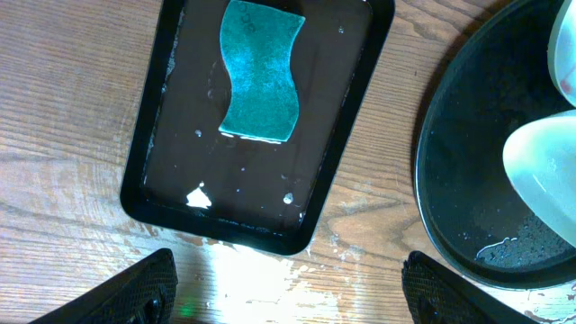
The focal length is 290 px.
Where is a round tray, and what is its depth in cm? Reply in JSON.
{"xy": [468, 162], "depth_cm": 33.3}
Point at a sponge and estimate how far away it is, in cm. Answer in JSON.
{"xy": [262, 72], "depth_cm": 27.1}
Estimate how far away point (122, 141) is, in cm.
28.8
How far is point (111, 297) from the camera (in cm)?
6.3
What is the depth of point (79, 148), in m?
0.285
